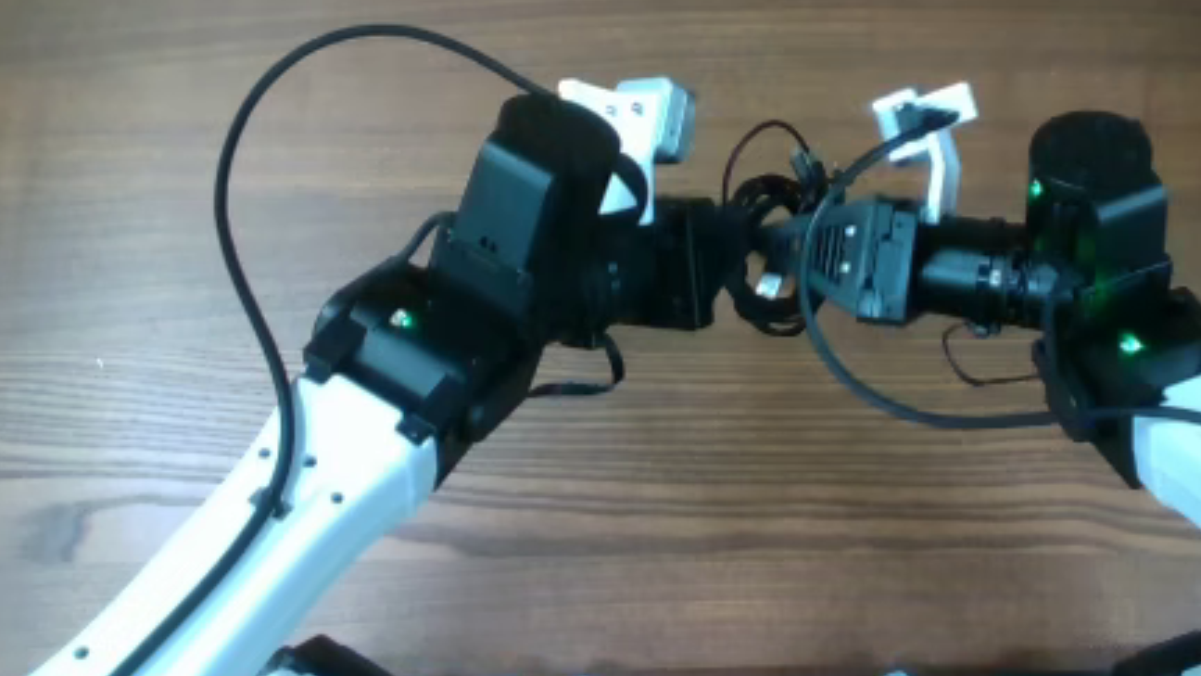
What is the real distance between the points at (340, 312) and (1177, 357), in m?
0.383
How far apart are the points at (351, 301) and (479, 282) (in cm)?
5.8
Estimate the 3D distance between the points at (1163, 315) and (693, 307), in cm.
24.1
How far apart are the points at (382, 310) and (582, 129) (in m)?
0.118
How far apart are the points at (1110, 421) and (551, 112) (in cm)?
30.4
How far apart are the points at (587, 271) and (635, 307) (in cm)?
4.1
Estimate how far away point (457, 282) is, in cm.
56.7
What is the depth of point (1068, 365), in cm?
62.6
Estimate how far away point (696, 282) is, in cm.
63.9
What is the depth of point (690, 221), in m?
0.634
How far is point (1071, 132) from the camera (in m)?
0.624
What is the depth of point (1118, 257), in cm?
60.9
